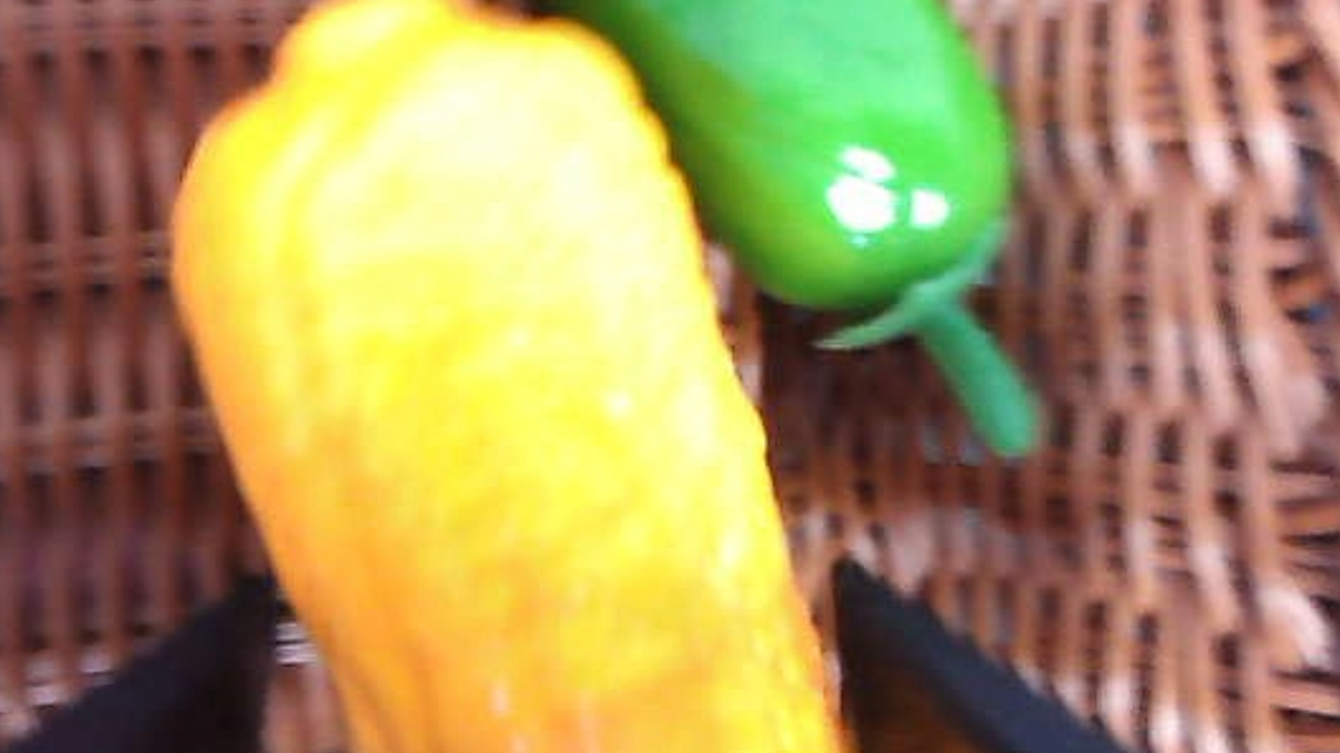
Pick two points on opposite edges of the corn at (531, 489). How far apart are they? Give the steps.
Actual size ≈ 4.3 cm
Endpoints: (277, 570), (757, 417)
Size in the image = √((757 - 277)² + (570 - 417)²) = 504 px
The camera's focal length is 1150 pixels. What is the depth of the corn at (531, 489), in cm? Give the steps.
Distance from the camera = focal length × actual size / size in the image = 1150 × 4.3 / 504 = 9.8 cm
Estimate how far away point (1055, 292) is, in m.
0.129
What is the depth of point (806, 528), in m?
0.152
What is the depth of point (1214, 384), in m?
0.119
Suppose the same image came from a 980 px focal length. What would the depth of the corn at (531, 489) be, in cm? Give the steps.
Distance from the camera = focal length × actual size / size in the image = 980 × 4.3 / 504 = 8.4 cm
